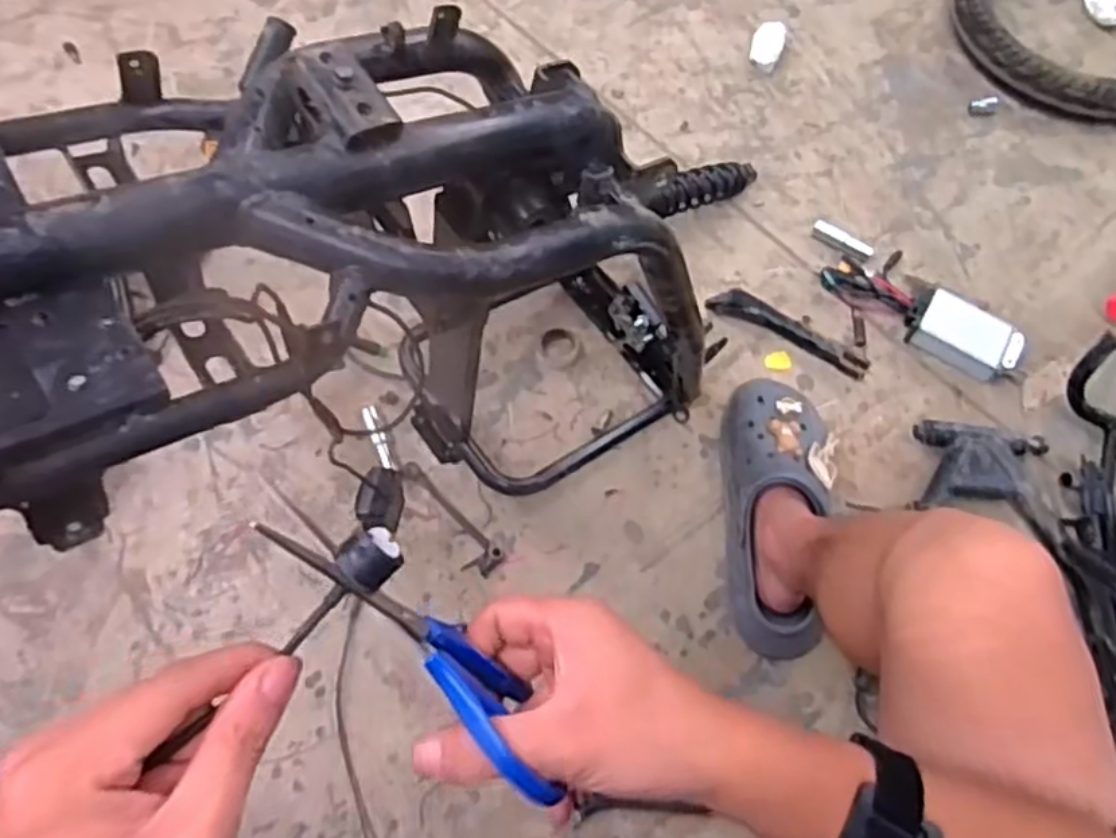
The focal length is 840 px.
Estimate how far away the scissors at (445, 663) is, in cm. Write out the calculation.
Edges: (265, 525), (541, 807)
True span parallel to the image plane ≈ 14.8 cm
Apparent span = √((541 - 265)² + (807 - 525)²) = 395 px
Depth = focal length × true span / apparent span = 840 × 14.8 / 395 = 31.5 cm
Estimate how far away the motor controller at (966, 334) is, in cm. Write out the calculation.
Edges: (919, 313), (1018, 367)
True span parallel to the image plane ≈ 13.1 cm
Apparent span = √((1018 - 919)² + (367 - 313)²) = 113 px
Depth = focal length × true span / apparent span = 840 × 13.1 / 113 = 97.4 cm
